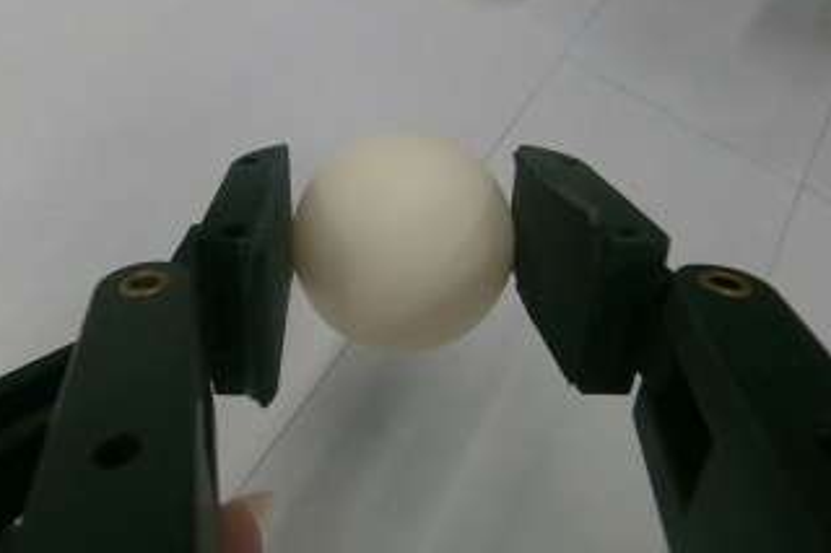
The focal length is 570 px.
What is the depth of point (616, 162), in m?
0.19
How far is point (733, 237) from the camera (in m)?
0.18
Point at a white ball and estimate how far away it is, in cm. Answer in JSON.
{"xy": [367, 268], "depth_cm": 10.1}
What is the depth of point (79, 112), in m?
0.18
